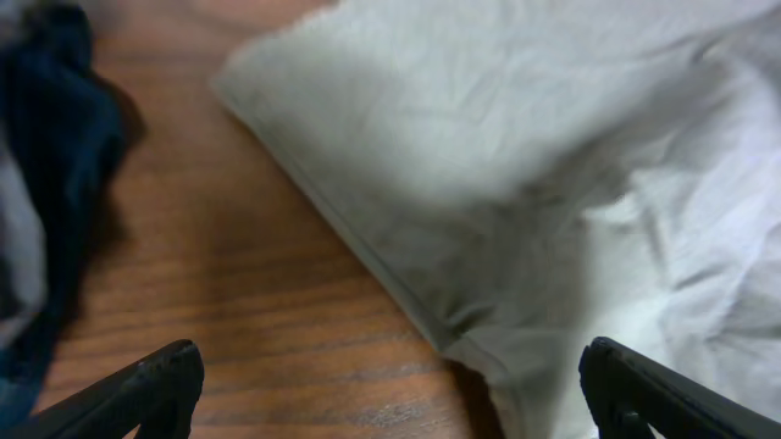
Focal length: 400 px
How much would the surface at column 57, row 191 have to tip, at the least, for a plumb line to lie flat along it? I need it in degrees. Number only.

68

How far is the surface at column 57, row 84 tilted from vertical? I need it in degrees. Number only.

61

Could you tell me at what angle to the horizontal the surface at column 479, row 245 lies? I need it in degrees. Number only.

1

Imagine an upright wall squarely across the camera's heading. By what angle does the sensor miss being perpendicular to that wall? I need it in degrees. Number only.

19

